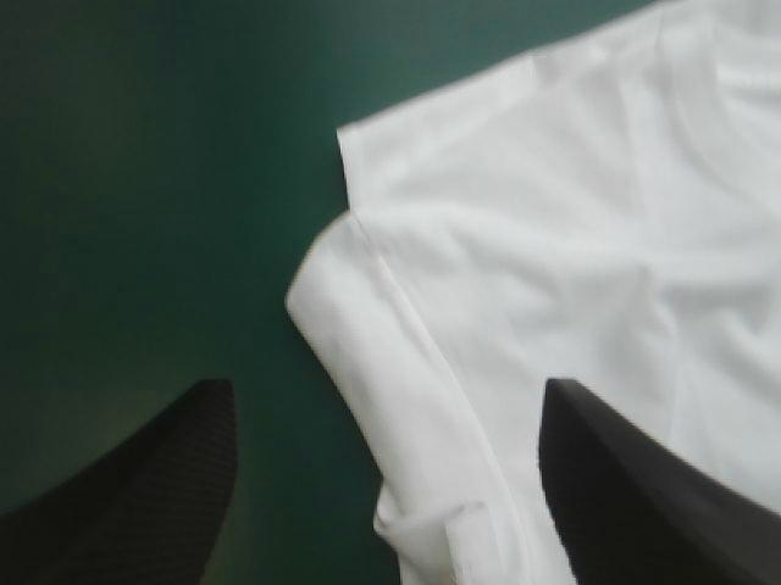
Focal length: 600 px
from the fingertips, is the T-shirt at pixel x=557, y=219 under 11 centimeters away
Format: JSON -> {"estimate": false}
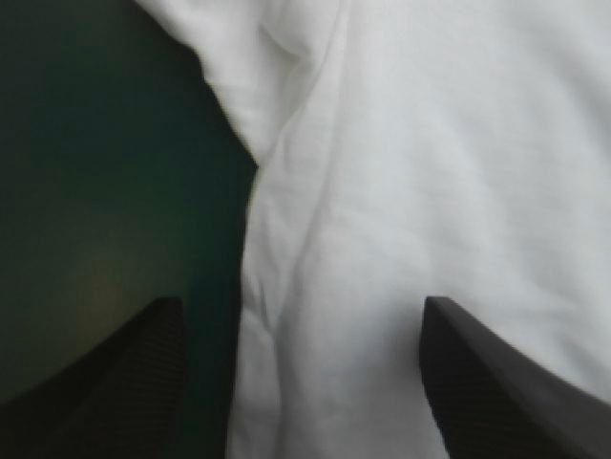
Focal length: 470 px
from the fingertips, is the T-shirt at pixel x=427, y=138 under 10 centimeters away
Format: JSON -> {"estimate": true}
